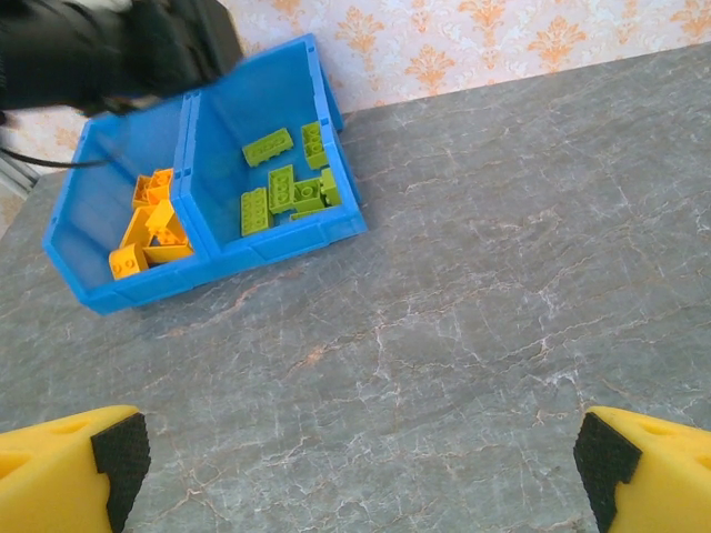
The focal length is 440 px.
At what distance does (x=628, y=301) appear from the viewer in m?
0.345

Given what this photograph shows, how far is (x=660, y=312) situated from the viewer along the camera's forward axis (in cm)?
33.4

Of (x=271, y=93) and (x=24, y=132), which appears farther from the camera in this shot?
(x=24, y=132)

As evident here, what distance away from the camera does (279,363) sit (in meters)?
0.404

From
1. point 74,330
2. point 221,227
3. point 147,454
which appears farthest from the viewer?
point 74,330

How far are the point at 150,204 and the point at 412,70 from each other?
36.4cm

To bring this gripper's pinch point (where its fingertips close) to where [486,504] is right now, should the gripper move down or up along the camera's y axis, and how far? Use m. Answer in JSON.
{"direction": "down", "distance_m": 0.132}

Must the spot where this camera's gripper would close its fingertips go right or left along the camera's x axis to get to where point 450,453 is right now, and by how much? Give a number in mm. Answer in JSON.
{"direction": "right", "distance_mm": 67}

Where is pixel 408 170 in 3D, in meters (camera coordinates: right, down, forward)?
(0.055, -0.105, 0.493)

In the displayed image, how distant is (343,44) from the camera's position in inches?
20.33

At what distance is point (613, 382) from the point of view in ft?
1.037

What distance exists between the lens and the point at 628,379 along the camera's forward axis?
12.40 inches

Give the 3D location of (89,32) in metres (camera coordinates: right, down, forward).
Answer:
(-0.155, -0.132, 0.247)

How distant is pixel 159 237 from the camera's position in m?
0.496

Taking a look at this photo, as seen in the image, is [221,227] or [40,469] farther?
[221,227]

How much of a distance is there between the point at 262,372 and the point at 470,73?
1.388ft

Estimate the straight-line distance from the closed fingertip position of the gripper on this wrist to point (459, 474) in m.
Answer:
0.259

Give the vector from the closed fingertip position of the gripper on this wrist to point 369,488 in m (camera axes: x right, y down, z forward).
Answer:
(0.007, 0.134, 0.231)

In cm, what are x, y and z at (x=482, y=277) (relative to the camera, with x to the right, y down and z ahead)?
(11.1, 1.3, 39.4)

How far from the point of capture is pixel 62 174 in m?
0.710

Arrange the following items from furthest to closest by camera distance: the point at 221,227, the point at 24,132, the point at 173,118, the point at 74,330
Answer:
the point at 24,132
the point at 173,118
the point at 74,330
the point at 221,227

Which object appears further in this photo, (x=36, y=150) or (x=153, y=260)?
(x=36, y=150)

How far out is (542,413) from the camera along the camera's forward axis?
1.045 ft

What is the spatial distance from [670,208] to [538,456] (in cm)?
24.8

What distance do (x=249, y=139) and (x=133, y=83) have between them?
29.4 centimetres

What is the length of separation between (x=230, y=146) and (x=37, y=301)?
0.319 meters

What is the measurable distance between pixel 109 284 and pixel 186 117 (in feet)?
0.647
